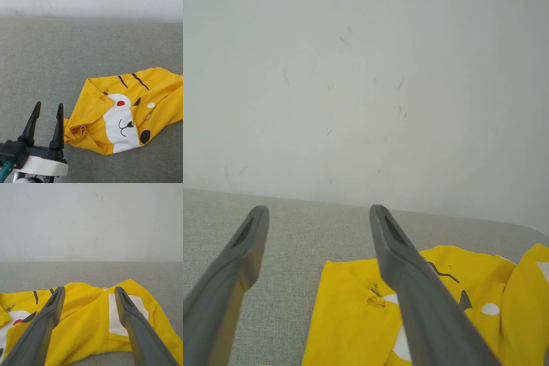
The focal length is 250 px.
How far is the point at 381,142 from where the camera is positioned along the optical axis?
658mm

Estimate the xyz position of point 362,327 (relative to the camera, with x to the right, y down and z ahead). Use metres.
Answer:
(-0.004, 0.140, 0.246)

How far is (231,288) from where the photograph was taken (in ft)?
0.213

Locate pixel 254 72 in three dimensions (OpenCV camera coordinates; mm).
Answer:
(-242, -242, 510)

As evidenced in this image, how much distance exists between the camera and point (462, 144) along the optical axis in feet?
2.370

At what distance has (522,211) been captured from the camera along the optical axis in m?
0.889

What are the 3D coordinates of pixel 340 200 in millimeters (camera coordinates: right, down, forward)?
(-73, 49, 694)

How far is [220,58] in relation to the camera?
0.480 metres

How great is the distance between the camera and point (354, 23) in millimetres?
529

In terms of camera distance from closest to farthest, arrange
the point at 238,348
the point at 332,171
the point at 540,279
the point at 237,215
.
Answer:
1. the point at 238,348
2. the point at 540,279
3. the point at 237,215
4. the point at 332,171

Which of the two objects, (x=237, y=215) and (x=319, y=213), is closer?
(x=237, y=215)

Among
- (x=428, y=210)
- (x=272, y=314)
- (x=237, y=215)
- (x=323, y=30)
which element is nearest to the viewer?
(x=272, y=314)

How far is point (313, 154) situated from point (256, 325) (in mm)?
451

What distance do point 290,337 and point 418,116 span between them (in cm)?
56.6

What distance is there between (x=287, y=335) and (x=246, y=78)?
1.657 feet

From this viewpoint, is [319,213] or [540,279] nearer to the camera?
[540,279]

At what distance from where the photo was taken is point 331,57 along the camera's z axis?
21.34 inches

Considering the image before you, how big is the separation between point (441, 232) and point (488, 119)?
382 millimetres

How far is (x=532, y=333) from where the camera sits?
28.3 cm

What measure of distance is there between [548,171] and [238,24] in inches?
36.99

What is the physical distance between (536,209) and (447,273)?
719 mm

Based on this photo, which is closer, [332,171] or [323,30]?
[323,30]

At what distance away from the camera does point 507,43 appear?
64.0 cm
